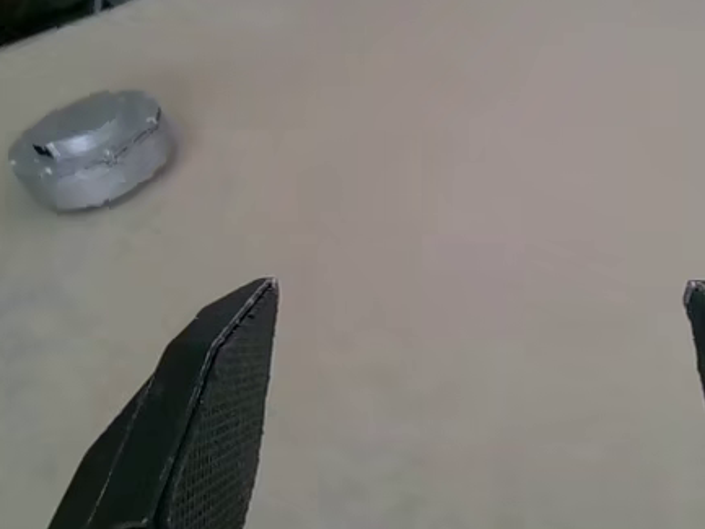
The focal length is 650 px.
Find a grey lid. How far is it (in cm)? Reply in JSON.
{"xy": [87, 127], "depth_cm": 39.2}
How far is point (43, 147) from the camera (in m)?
0.38
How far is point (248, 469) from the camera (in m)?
0.09
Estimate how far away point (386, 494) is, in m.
0.23
